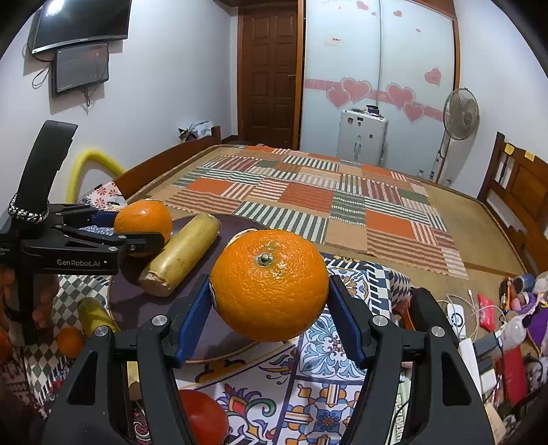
Query: Identify the one closer to the camera: pixel x=397, y=228 or pixel x=137, y=239.
Result: Pixel x=137, y=239.
Query: Pixel x=184, y=344 from pixel x=397, y=228, distance in centimetres?
Result: 71.4 centimetres.
Query: which is nearer, pixel x=324, y=104 or pixel x=184, y=344
Result: Pixel x=184, y=344.
Query: Find the distance between pixel x=330, y=251 and the camera. I need it in centimetres.
Result: 52.6 centimetres.
Query: What's the z-distance of pixel x=279, y=154 from the camera in centimetres?
Result: 114.5 centimetres.
